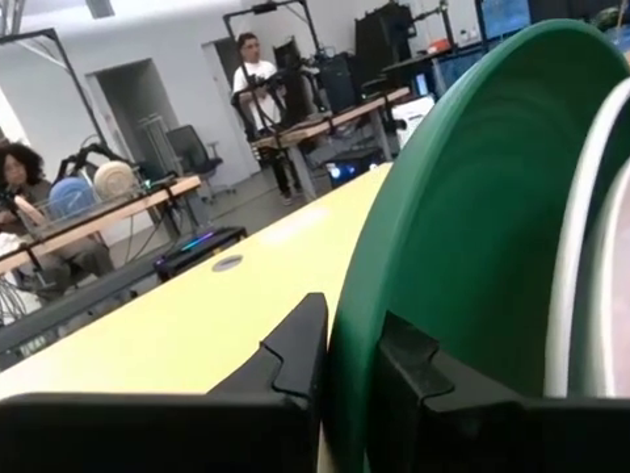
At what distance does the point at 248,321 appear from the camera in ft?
2.101

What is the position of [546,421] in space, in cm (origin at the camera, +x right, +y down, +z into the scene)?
(1.9, 1.5, 3.6)

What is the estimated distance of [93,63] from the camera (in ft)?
15.880

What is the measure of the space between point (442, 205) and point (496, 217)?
0.107ft

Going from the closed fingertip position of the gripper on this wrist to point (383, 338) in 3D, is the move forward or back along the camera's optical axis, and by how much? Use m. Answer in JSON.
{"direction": "back", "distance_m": 0.031}

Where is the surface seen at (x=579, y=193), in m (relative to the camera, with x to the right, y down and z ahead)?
(0.075, -0.012, 0.123)

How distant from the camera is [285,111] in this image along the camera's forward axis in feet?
11.273

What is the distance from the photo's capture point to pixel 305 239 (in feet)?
2.998

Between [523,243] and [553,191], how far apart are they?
0.027 m

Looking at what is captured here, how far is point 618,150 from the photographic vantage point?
0.187 meters

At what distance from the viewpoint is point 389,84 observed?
387.0 centimetres

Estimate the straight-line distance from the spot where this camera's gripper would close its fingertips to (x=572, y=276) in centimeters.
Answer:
6.5

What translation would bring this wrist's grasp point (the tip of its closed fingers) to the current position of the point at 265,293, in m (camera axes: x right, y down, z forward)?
(-0.089, 0.077, 0.607)

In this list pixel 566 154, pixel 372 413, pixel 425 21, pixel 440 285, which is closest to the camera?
pixel 372 413

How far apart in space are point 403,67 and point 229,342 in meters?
3.736

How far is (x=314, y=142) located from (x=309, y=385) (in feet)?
11.236

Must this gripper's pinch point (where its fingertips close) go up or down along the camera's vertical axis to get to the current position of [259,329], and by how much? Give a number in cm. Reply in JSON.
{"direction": "down", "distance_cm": 11.3}

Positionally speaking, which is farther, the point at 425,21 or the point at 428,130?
the point at 425,21

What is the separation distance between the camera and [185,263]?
2.037 metres

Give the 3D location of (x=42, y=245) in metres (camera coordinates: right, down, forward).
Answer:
(-1.213, 0.038, 1.829)

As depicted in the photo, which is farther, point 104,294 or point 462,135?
point 104,294

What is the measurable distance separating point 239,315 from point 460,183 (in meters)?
0.571

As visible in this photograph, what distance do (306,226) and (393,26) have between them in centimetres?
365.1

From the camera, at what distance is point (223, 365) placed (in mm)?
540

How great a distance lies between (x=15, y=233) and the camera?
1.958 m

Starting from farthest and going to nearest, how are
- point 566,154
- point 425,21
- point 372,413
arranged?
point 425,21, point 566,154, point 372,413
